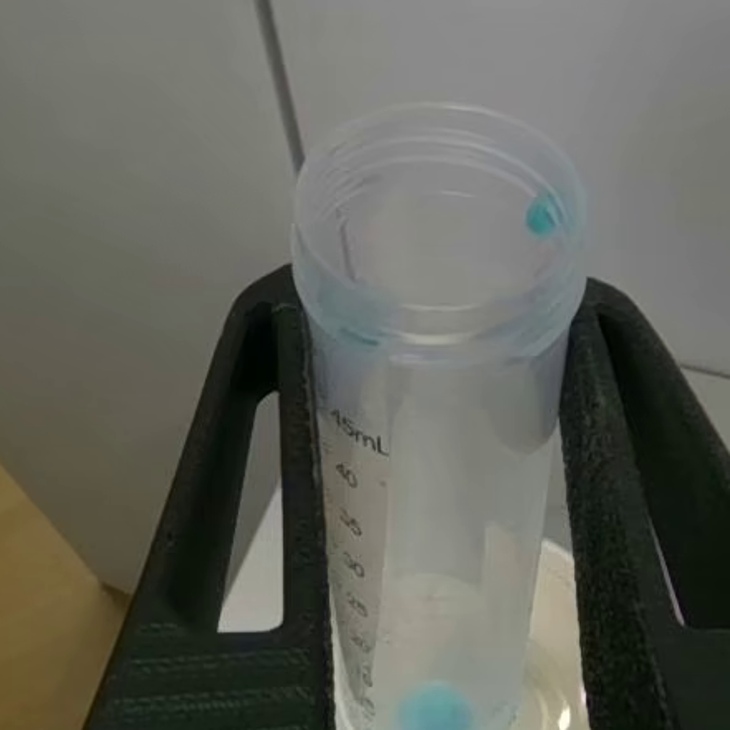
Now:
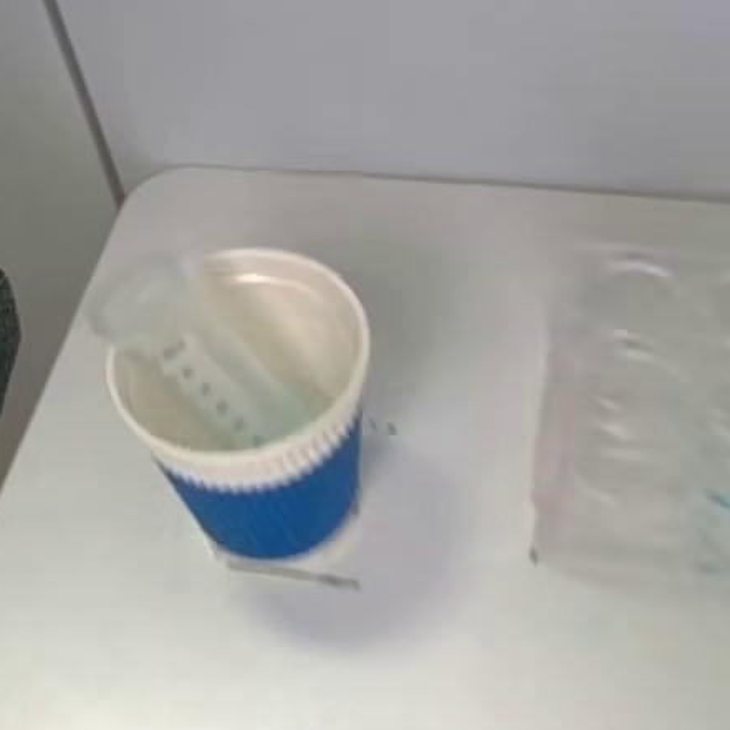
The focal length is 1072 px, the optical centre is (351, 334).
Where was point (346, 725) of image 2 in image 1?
out of view
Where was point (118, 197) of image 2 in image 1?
hidden
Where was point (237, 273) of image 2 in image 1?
hidden
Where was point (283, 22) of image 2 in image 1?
hidden
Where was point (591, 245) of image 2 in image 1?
out of view
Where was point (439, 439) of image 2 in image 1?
out of view
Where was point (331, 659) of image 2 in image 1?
out of view
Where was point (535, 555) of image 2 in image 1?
out of view
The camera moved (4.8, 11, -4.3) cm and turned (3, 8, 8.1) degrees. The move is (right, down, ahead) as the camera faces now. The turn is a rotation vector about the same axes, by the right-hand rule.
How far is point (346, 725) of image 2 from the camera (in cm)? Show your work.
Same point in image 1: out of view, so can't triangulate
Depth by eye ≈ 34.9 cm
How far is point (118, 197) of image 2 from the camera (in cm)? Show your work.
Same point in image 1: hidden, so can't triangulate
Depth by eye ≈ 55.1 cm
